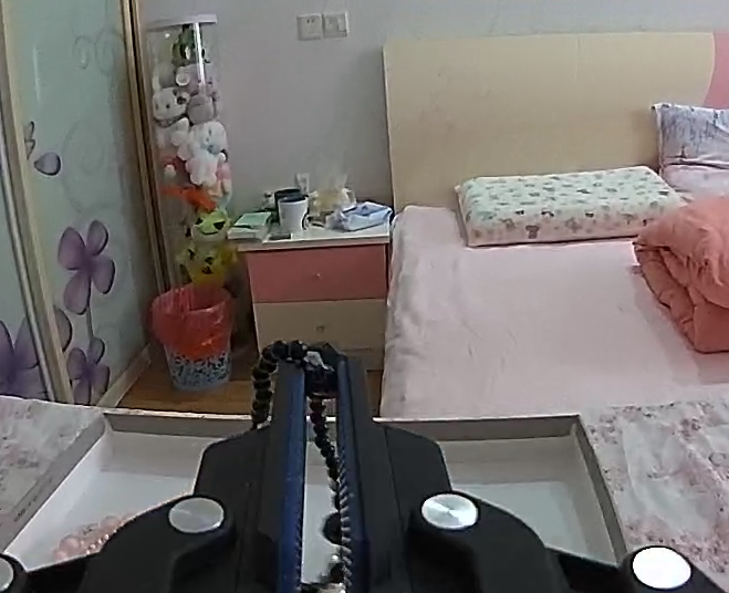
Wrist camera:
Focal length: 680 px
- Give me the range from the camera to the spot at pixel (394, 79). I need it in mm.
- Roughly 2166 millimetres from the viewpoint.
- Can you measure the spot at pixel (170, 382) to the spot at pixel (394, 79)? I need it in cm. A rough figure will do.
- It's about 124 centimetres.
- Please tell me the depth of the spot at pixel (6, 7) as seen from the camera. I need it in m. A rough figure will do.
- 1.40 metres from the camera.
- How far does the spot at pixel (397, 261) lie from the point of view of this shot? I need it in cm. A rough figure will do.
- The depth is 189 centimetres.
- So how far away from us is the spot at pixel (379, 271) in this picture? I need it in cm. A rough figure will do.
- Close to 207 centimetres.
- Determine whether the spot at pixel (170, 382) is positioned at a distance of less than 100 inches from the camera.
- yep
